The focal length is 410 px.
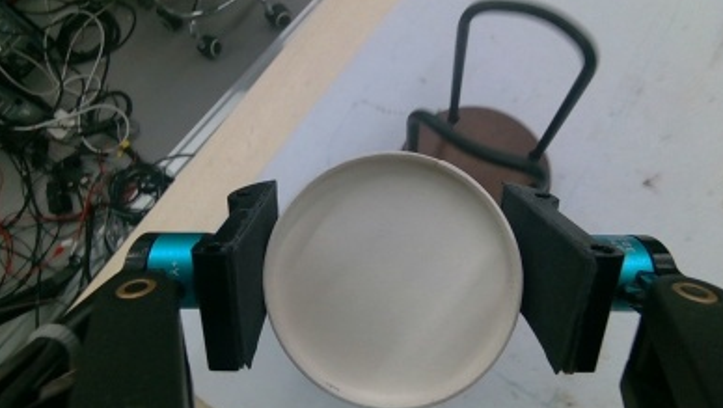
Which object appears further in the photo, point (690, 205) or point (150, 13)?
point (150, 13)

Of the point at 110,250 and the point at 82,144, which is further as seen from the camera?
the point at 82,144

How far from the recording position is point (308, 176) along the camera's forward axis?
1.035 feet

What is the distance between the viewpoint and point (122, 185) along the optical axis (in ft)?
3.431

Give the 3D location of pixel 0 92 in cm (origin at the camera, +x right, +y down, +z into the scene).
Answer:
(-96.6, -30.0, 105.4)

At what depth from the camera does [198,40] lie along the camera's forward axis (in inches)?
44.07

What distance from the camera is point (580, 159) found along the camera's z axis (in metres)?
0.298

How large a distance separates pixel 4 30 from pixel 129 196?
2.045 feet

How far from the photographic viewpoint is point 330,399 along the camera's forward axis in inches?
10.38

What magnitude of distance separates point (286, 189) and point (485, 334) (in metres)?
0.246

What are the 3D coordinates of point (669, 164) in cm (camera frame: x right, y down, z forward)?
(21.9, -2.8, 29.0)

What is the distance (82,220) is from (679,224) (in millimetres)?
1208

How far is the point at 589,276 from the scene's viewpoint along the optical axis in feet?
0.242

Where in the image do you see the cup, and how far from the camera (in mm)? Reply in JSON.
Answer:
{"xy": [392, 278], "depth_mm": 90}

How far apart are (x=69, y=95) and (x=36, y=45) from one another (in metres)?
0.209

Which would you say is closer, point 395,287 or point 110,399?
point 110,399

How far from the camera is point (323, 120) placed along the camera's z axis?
331 mm

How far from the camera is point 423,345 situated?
87mm
